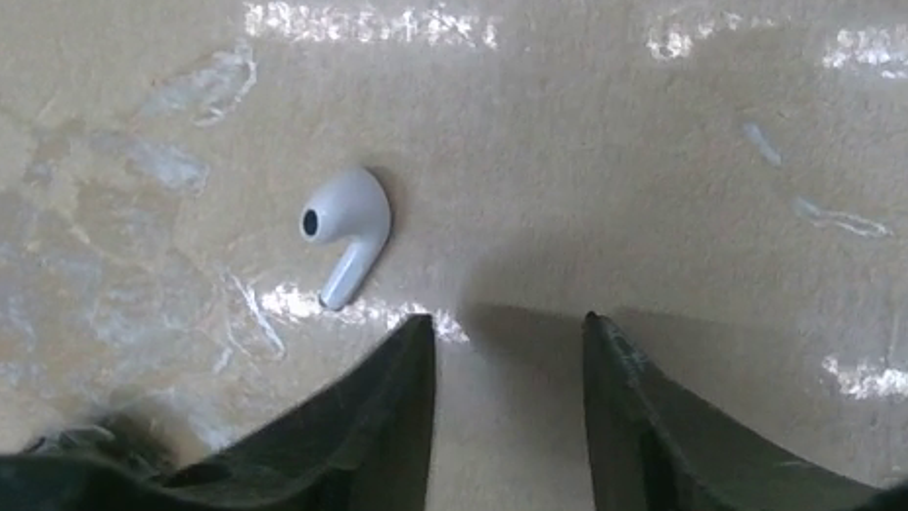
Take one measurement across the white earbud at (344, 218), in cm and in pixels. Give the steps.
Real size ≈ 2.3 cm
Edge pixels: (334, 179), (362, 281)
Size in pixels = √((362 - 334)² + (281 - 179)²) = 106 px
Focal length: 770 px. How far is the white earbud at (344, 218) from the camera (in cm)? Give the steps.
Distance = focal length × real size / size in pixels = 770 × 2.3 / 106 = 16.7 cm
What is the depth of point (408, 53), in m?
0.15
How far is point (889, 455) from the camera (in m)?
0.14
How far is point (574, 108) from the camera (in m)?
0.15
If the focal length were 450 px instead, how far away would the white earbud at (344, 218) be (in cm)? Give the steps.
Distance = focal length × real size / size in pixels = 450 × 2.3 / 106 = 9.8 cm
